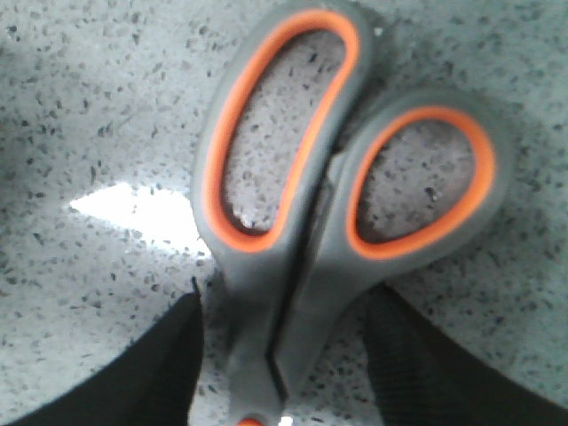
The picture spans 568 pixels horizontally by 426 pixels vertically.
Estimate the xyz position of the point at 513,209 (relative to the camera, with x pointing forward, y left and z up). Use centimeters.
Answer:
(12.1, -6.3, -0.1)

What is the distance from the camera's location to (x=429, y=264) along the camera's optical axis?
0.408ft

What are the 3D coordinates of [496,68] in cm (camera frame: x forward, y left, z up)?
(11.8, -5.6, 3.6)

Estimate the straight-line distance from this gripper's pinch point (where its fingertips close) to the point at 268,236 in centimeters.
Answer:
2.4

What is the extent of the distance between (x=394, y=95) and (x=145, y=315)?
0.314ft

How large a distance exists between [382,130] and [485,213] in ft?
0.109

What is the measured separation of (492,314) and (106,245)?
11.4cm

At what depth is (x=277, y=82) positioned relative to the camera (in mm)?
121

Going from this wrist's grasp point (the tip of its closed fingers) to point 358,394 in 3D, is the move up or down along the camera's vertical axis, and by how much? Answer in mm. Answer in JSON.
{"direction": "down", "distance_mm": 25}

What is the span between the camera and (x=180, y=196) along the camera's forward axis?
0.126 meters

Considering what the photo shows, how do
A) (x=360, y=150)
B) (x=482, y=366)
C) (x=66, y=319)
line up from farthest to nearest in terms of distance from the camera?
(x=66, y=319), (x=360, y=150), (x=482, y=366)

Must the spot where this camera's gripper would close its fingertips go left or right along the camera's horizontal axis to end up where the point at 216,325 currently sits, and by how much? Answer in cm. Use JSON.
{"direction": "left", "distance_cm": 2.2}

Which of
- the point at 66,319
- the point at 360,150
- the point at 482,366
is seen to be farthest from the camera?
the point at 66,319

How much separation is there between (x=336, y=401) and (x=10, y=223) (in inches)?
4.38

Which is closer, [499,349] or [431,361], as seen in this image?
[431,361]

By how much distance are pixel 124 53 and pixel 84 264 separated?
63 mm

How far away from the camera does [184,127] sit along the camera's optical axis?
124 millimetres

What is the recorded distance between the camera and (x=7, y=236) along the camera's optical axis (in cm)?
13.2

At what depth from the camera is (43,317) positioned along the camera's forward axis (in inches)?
5.26

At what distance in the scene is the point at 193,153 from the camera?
4.92 inches

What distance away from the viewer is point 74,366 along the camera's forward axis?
135 mm

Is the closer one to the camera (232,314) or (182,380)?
(182,380)

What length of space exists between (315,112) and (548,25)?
66mm

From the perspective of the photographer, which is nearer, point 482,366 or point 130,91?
point 482,366

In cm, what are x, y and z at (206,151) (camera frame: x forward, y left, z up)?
(11.9, 2.2, 1.4)

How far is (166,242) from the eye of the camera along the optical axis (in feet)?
0.420

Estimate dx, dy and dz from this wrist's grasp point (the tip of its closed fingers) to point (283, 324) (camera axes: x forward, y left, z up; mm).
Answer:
(3, 2, -2)
